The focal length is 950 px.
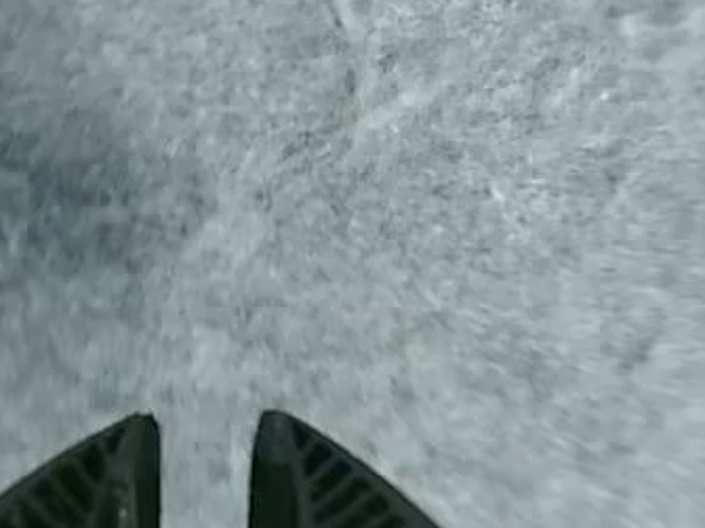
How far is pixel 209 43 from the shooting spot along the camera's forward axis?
17.4 cm

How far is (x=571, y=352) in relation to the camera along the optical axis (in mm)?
179

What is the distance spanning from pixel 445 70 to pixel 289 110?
0.096 feet

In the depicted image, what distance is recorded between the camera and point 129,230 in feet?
0.569

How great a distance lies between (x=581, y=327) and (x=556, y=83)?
0.146ft

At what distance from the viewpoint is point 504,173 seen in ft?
0.583

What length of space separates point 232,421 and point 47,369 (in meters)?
0.036

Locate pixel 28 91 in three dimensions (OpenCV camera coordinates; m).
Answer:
(-0.060, -0.032, 0.172)

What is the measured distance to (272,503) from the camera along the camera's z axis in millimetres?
118

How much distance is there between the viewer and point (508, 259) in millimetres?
178

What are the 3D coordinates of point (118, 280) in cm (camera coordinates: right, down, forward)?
(-4.3, 0.3, 17.4)

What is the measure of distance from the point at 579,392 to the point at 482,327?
0.021 m

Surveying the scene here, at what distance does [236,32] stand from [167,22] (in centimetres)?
1.3

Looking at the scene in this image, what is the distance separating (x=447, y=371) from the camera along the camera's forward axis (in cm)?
17.7

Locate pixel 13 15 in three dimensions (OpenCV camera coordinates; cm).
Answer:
(-6.3, -4.6, 17.2)

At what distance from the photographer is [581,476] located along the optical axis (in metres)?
0.179

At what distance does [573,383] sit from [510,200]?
3.5 cm

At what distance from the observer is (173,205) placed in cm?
17.4
